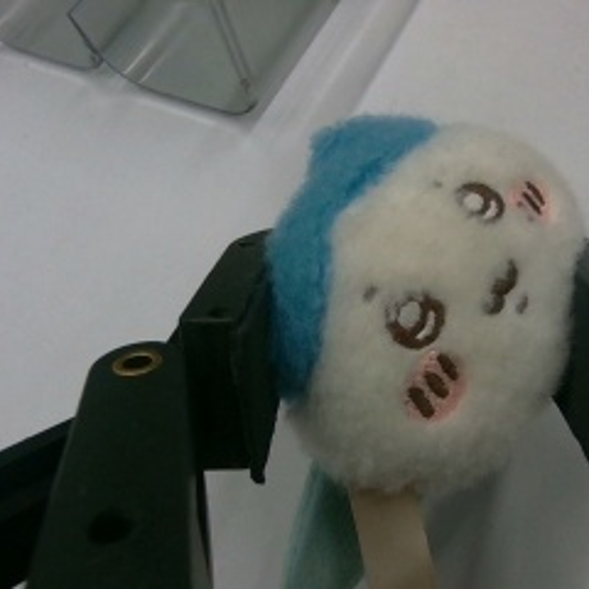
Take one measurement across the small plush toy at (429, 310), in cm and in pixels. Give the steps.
True size: about 6.1 cm
Edge pixels: (418, 118), (440, 493)
Size in the image = sqrt((440 - 418)^2 + (493 - 118)^2) = 376 px
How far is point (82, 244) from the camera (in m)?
0.155
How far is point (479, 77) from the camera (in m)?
0.164
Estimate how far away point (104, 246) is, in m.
0.154
